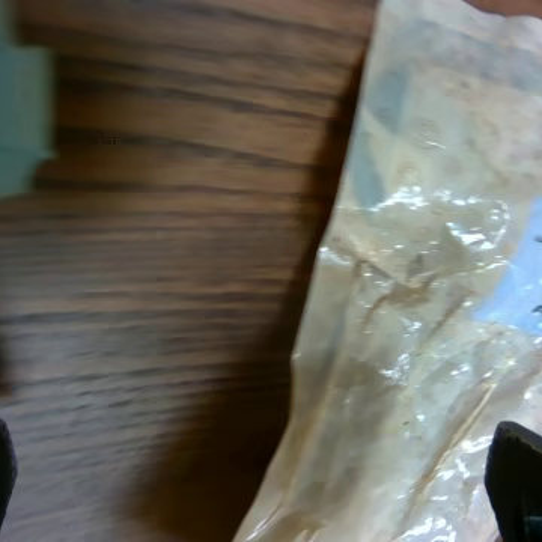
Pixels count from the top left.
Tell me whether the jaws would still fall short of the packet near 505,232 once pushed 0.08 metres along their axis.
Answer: nope
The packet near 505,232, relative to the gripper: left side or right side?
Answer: From what I can see, right.
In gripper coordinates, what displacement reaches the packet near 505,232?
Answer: Shift 0.062 metres right, 0.030 metres up and 0.039 metres forward.
